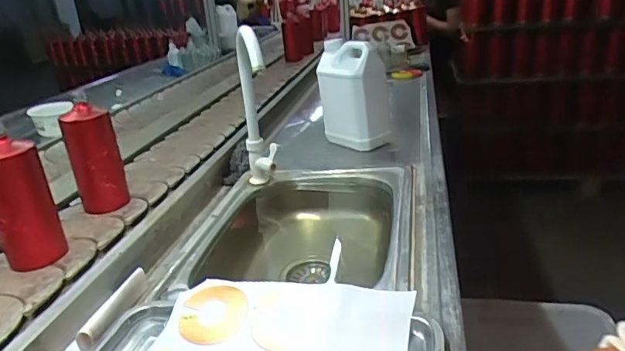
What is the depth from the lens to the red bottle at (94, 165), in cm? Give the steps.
Edges: (78, 101), (110, 213)
Real size across the view ≈ 20.7 cm
Size in pixels = sqrt((110 - 78)^2 + (213 - 101)^2) = 116 px
Focal length ≈ 490 px
Distance from the camera = focal length * real size / size in pixels = 490 * 20.7 / 116 = 87.4 cm
